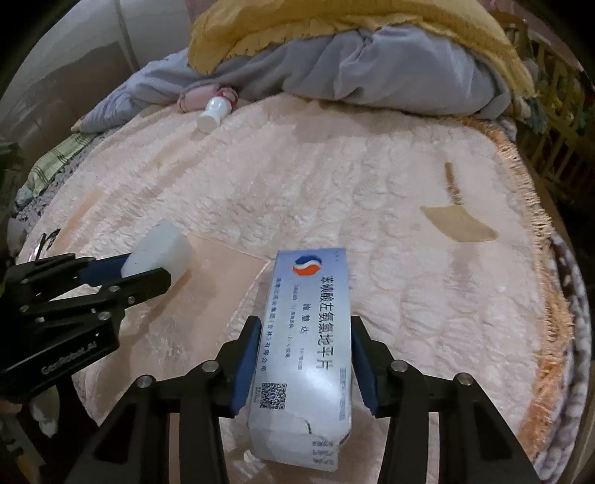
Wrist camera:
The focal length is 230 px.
Query: What is the depth value of the spot at x=349, y=121?
Result: Approximately 0.271 metres.
Query: For this image, determine the depth of the spot at x=387, y=190.
Result: About 0.192 metres from the camera.
Query: please estimate depth for the spot at x=395, y=339
Result: It's roughly 0.119 metres from the lens.
Query: Which is closer to where the photo was taken from, the spot at x=337, y=324 or the spot at x=182, y=220?
Result: the spot at x=337, y=324
Query: Quick one: depth of the spot at x=295, y=294?
Result: That's 0.122 metres.
